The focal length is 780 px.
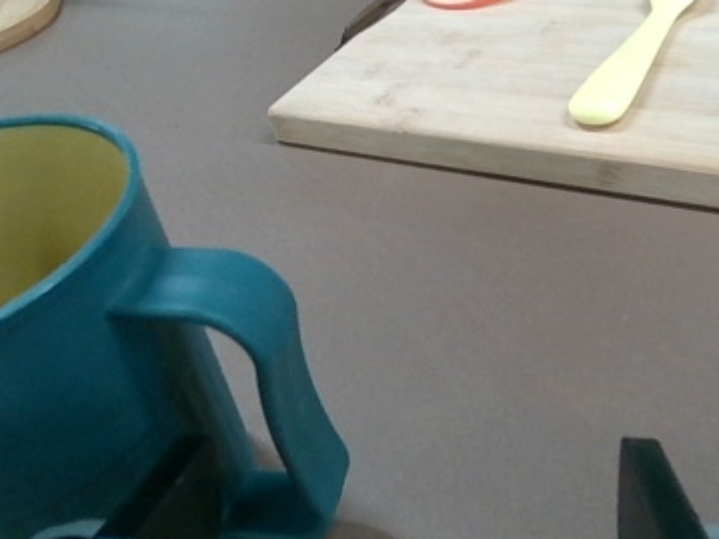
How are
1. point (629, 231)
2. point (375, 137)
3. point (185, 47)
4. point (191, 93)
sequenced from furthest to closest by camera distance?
point (185, 47) → point (191, 93) → point (375, 137) → point (629, 231)

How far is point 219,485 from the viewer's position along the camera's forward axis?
0.182 metres

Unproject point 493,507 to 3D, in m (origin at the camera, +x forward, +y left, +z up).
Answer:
(0.192, -0.033, -0.058)

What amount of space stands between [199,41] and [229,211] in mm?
193

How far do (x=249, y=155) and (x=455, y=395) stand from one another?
0.171 meters

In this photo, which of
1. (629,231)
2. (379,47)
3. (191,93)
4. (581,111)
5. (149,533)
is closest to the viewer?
(149,533)

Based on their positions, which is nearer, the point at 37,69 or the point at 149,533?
the point at 149,533

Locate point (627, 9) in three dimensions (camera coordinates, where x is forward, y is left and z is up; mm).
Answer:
(355, -130, 127)

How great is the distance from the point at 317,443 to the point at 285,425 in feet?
0.056

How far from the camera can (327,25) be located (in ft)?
1.469

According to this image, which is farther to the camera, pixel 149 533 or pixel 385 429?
pixel 385 429

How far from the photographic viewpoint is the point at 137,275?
14.9cm

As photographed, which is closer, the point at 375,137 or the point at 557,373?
the point at 557,373

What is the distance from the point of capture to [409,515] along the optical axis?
0.196 m

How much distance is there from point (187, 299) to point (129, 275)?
0.013m

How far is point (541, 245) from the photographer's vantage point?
0.858ft

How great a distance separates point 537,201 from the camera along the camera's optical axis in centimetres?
28.1

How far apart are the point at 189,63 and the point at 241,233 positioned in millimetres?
179

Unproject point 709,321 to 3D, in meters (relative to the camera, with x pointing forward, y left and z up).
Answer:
(0.219, -0.103, -0.016)

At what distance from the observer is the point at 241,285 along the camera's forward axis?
0.148m

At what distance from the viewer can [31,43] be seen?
1.694 ft

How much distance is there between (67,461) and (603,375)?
13.6 cm

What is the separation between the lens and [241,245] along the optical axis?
298mm
